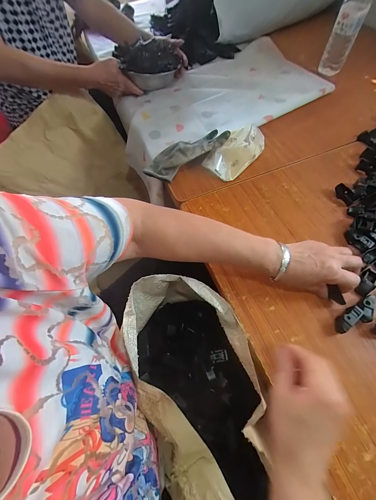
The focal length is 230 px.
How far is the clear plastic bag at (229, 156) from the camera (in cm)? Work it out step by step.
Opposite edges: (213, 173), (260, 129)
Actual size ≈ 15.1 cm
Size in pixels = √((260 - 213)² + (173 - 129)²) = 64 px
Depth = focal length · actual size / size in pixels = 230 · 15.1 / 64 = 54.3 cm
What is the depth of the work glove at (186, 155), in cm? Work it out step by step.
Opposite edges: (149, 176), (216, 129)
Actual size ≈ 19.7 cm
Size in pixels = √((216 - 149)² + (176 - 129)²) = 82 px
Depth = focal length · actual size / size in pixels = 230 · 19.7 / 82 = 55.3 cm
